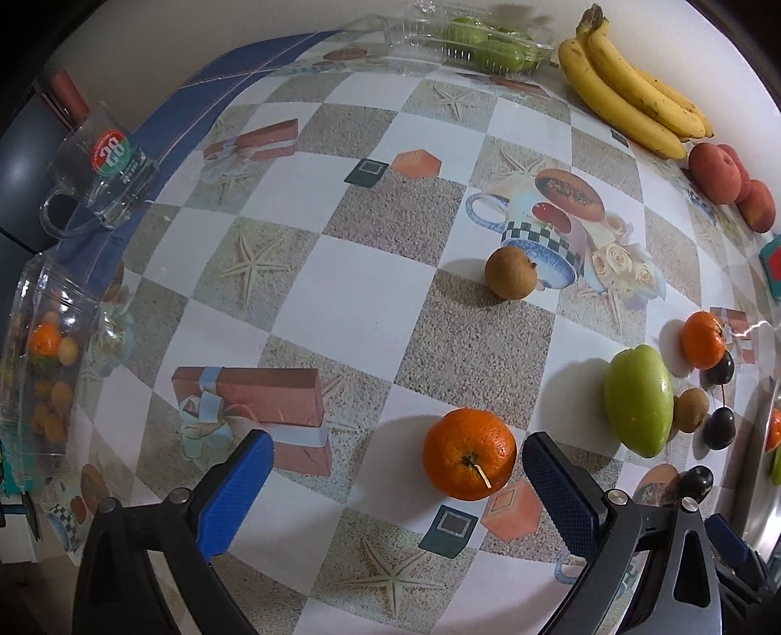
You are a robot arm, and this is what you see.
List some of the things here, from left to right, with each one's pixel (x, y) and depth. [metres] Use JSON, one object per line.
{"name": "brown longan", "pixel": [509, 273], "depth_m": 0.121}
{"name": "green apple", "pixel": [638, 390], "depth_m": 0.095}

